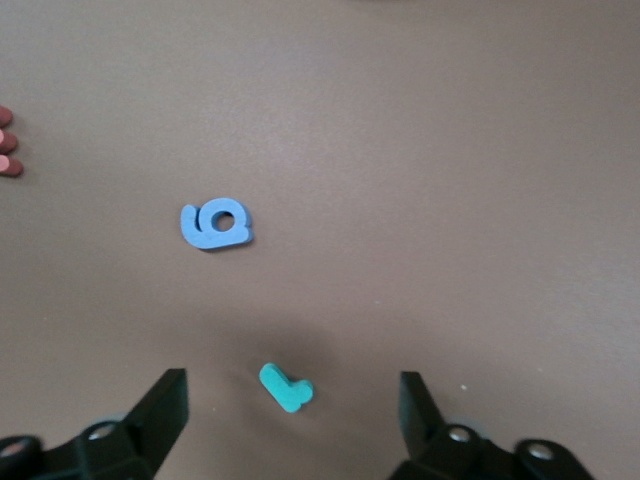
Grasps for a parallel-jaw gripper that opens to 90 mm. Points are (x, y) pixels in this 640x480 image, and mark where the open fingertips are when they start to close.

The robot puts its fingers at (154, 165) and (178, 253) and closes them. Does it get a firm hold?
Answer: No

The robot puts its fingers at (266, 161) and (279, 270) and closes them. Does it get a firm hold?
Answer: No

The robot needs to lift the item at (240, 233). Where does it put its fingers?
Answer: [[209, 180], [226, 269]]

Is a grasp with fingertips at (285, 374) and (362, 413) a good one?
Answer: No

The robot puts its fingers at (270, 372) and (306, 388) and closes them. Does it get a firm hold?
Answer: No

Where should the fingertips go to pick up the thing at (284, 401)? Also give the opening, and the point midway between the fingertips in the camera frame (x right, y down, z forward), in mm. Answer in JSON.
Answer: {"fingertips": [[260, 411], [310, 353]], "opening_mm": 38, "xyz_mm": [-18, 70, 193]}

